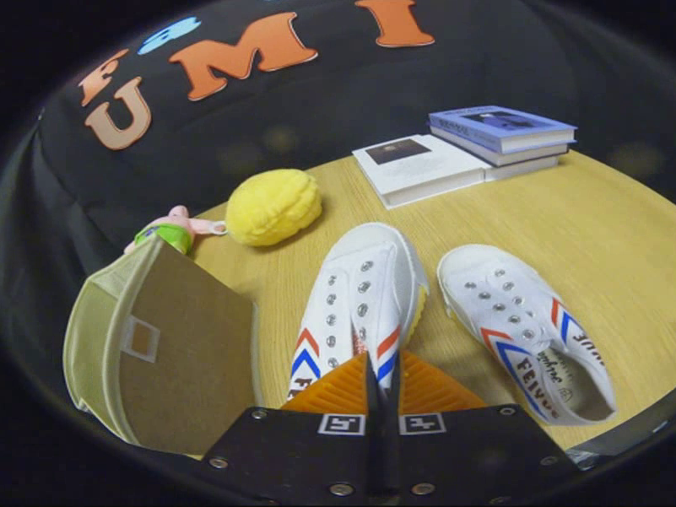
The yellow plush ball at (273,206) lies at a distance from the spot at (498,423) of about 35.7 cm.
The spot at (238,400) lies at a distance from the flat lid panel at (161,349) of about 9.2 cm.
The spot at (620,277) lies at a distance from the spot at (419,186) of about 30.4 cm.
